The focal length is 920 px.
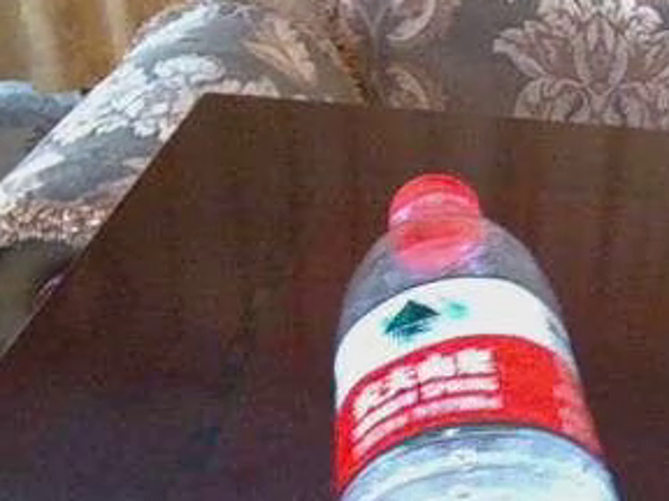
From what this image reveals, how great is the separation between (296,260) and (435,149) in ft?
0.382

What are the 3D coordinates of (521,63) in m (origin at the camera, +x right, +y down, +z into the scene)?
(0.274, -0.273, 1.330)

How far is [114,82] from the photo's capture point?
1.120 m

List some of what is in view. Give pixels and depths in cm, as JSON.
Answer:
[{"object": "bottle", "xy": [456, 414], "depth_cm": 19.2}]

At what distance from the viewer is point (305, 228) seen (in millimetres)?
386

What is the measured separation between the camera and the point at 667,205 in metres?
0.393

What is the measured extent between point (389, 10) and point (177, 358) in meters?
1.095

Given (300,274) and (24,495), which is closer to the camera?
(24,495)

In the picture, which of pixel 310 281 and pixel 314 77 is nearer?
pixel 310 281

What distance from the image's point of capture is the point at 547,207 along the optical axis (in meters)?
0.396

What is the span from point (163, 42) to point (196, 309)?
92.8 cm

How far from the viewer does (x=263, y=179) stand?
1.387 ft

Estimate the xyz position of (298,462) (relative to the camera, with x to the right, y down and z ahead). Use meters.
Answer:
(-0.010, 0.063, 0.275)

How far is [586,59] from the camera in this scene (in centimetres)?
132.8

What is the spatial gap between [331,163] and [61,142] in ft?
1.913

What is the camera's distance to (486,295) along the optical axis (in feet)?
0.752

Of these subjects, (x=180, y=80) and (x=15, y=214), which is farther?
(x=180, y=80)

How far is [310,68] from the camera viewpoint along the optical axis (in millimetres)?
1257
